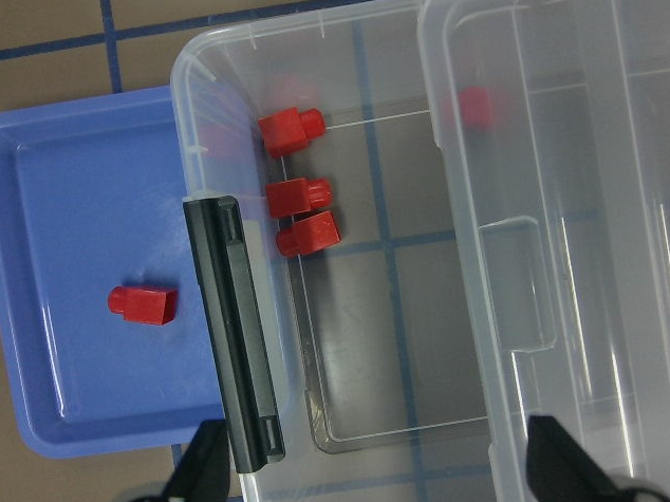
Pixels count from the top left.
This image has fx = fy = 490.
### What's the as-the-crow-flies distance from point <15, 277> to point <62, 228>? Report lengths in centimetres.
Roughly 6.3 centimetres.

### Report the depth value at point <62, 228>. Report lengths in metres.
Roughly 0.488 metres.

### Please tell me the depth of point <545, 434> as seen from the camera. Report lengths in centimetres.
Roughly 13.2 centimetres.

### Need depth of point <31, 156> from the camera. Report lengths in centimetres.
Roughly 48.5 centimetres.

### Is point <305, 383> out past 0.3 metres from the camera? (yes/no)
Yes.

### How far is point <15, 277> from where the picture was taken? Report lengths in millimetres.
Roughly 474 millimetres.

